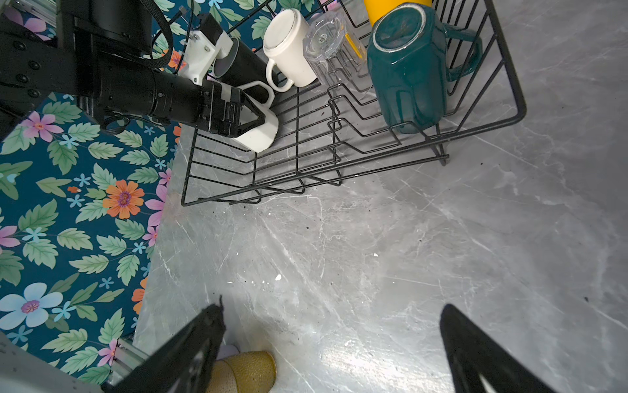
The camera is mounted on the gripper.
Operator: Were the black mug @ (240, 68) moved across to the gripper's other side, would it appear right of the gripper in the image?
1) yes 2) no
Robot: 1
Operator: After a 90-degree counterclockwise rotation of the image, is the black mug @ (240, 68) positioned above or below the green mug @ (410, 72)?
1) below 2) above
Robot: 1
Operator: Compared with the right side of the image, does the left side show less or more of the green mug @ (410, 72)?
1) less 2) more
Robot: 1
